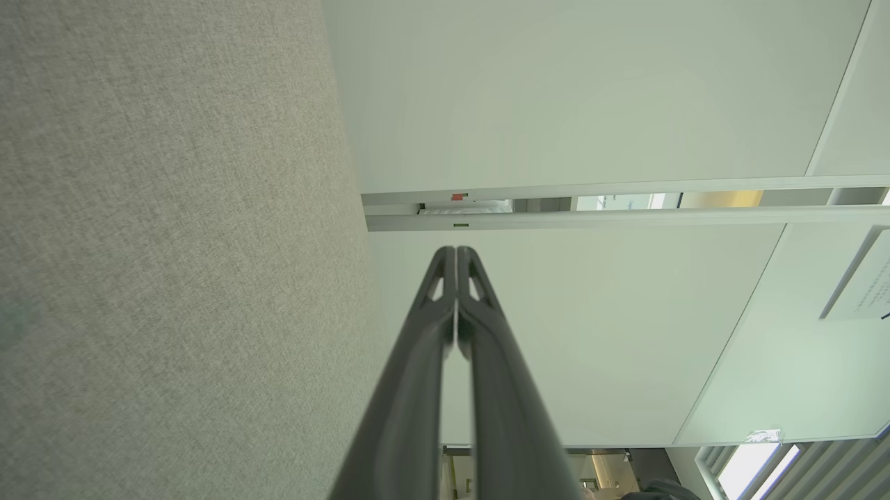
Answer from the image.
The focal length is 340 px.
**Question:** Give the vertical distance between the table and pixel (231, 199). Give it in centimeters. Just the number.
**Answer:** 0.0

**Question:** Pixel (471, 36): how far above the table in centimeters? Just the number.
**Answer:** 12.8

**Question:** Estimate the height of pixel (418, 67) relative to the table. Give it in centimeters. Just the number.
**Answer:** 3.1

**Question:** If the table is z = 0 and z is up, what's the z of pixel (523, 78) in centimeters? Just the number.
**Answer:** 22.0

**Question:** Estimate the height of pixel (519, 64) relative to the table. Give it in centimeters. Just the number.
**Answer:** 21.3

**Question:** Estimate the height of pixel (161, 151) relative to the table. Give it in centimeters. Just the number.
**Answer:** 0.0

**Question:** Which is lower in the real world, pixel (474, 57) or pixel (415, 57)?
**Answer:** pixel (415, 57)

